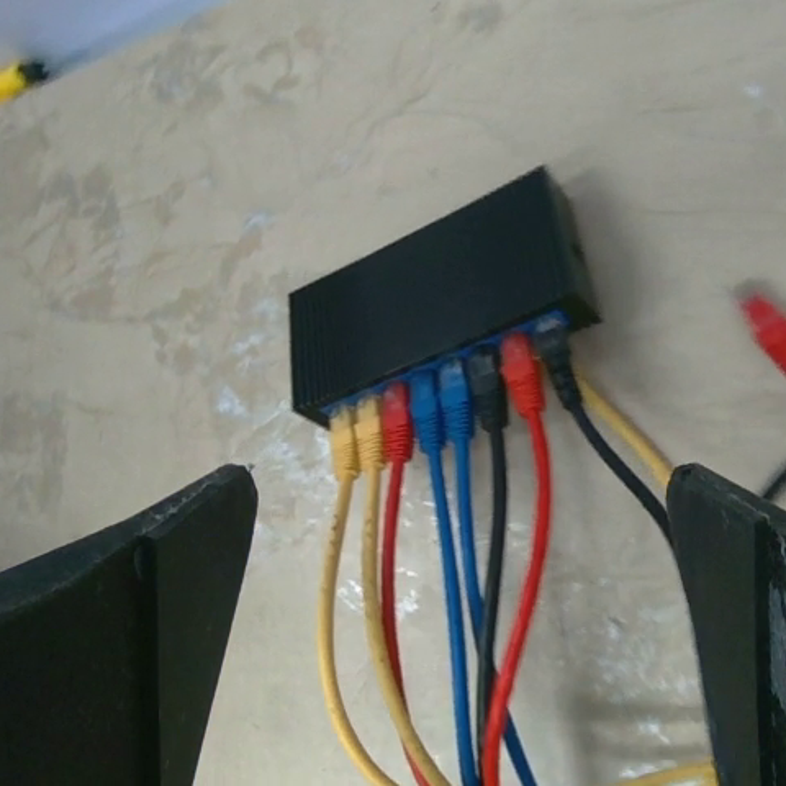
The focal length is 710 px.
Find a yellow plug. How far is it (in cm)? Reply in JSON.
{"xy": [341, 421], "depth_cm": 31.5}
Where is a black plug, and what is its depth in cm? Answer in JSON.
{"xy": [482, 364], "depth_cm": 28.8}
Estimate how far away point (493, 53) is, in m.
0.337
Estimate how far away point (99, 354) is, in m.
0.443
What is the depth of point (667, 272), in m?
0.295
